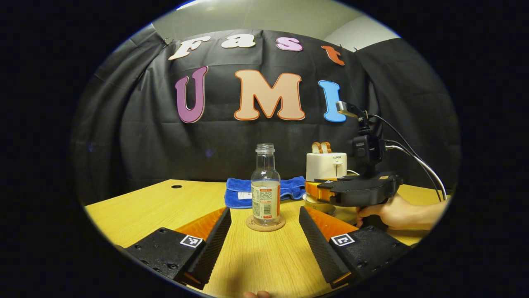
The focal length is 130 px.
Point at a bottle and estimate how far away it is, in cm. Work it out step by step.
Position in the image: (265, 176)
Edge pixels: (251, 184), (280, 184)
Size in the image = 280 - 251 = 29 px
Real size ≈ 6.1 cm
Distance from the camera = focal length · real size / size in the image = 130 · 6.1 / 29 = 27.3 cm
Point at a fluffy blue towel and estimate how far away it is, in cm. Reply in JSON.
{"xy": [237, 195], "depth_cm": 45.7}
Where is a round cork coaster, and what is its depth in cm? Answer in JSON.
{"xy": [258, 228], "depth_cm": 26.9}
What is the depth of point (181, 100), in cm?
59.2
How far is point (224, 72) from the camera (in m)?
0.613
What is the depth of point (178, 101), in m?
0.600
